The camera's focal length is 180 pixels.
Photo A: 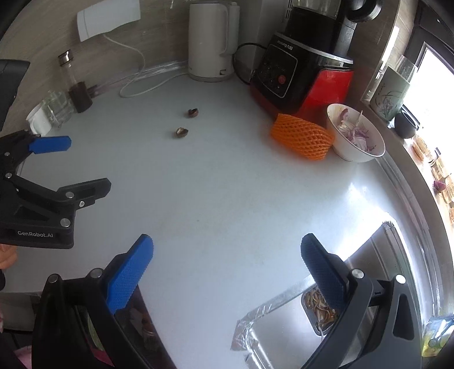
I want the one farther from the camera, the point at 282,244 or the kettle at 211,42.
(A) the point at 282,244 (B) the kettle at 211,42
(B) the kettle at 211,42
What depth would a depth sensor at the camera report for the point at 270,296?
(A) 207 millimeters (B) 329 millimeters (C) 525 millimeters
(A) 207 millimeters
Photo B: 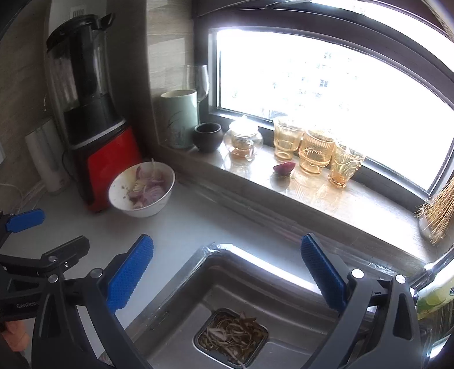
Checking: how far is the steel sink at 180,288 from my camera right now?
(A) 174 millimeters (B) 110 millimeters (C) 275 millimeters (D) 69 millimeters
(C) 275 millimeters
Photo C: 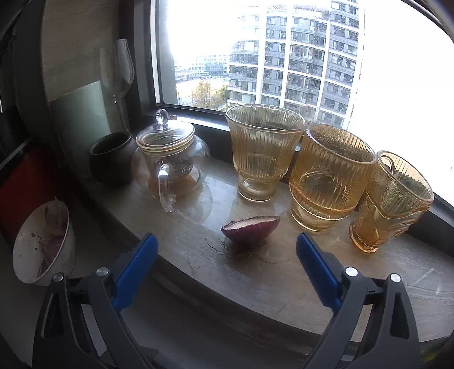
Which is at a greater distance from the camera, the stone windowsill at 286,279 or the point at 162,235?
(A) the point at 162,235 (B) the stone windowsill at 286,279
(A) the point at 162,235
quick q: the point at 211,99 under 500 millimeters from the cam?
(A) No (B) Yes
(B) Yes
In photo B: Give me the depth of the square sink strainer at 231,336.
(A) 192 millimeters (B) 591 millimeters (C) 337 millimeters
(C) 337 millimeters
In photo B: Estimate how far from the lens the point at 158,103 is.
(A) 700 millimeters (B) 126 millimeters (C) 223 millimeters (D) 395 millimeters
(D) 395 millimeters
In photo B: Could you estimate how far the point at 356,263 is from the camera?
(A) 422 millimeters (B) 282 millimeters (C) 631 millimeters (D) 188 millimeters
(B) 282 millimeters
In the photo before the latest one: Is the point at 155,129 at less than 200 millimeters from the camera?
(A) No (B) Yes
(A) No
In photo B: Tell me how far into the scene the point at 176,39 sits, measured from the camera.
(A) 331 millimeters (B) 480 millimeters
(A) 331 millimeters
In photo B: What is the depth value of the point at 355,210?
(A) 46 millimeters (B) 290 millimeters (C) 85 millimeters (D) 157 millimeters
(B) 290 millimeters
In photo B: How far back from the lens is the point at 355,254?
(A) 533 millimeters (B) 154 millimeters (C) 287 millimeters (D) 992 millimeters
(C) 287 millimeters
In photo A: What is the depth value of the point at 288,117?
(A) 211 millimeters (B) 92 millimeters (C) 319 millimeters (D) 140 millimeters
(C) 319 millimeters
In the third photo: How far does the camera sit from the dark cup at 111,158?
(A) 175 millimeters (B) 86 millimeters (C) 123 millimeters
(A) 175 millimeters
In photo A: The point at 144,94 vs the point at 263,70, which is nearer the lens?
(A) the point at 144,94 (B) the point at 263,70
(B) the point at 263,70
